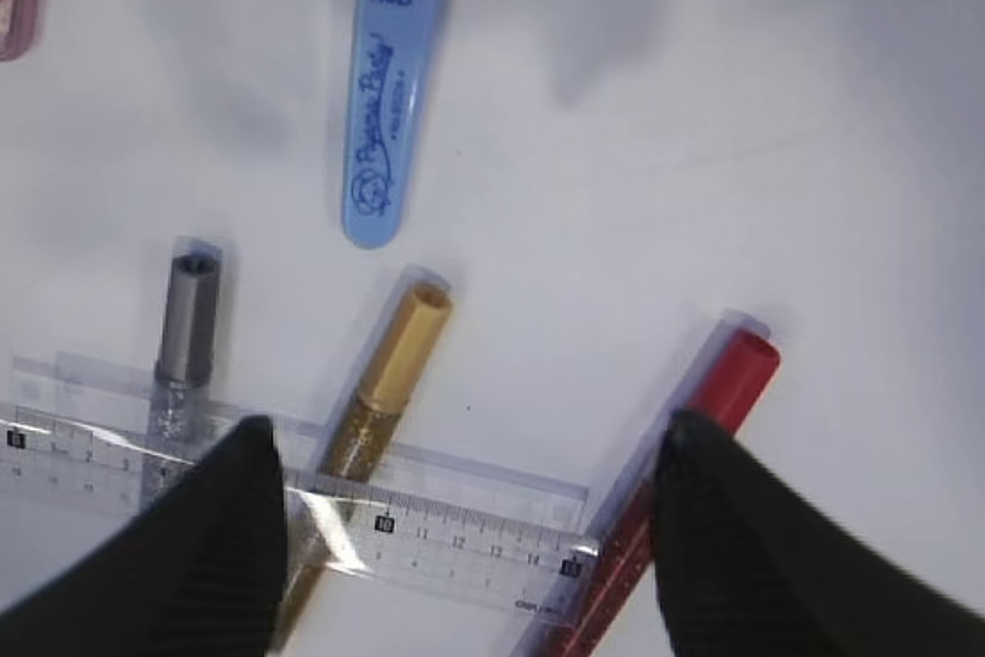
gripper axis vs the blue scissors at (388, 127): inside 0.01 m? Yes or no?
No
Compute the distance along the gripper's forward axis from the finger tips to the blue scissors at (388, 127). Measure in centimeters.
9
